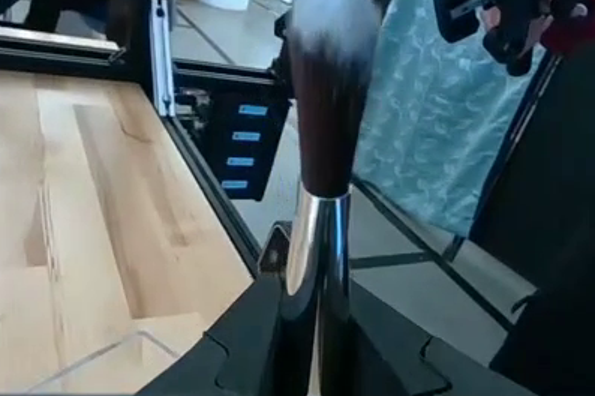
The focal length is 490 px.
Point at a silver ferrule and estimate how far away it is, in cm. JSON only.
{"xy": [316, 266], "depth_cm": 8.2}
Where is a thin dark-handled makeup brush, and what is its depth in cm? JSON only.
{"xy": [333, 18], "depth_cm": 6.6}
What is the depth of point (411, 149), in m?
2.353
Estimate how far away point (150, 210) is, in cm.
40.4
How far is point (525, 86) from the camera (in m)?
1.889
